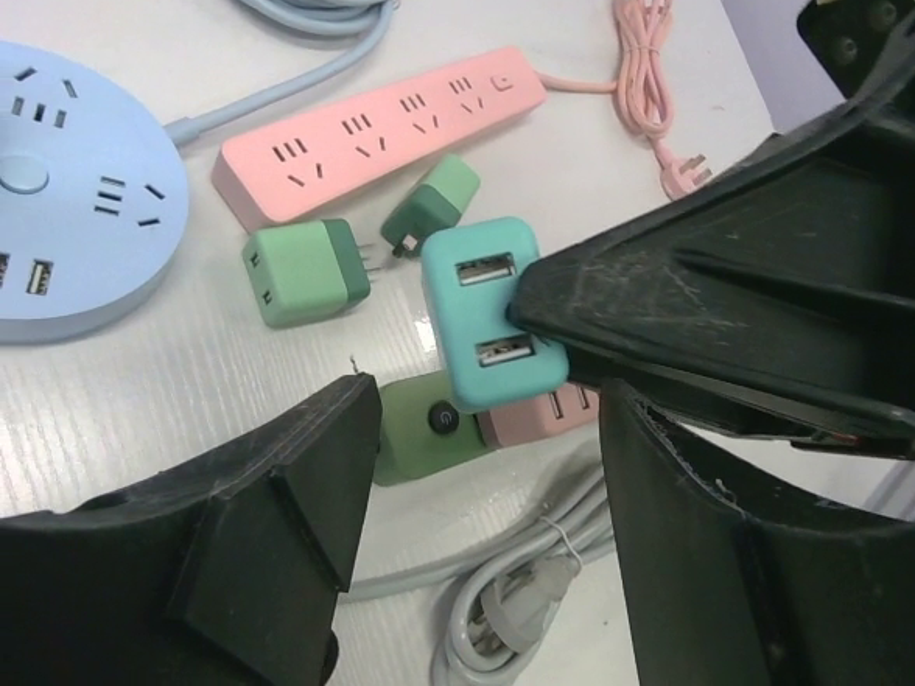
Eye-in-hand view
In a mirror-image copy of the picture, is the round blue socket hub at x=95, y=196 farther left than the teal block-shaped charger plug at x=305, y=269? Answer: no
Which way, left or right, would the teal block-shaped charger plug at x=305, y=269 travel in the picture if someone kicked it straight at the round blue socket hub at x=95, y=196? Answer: left
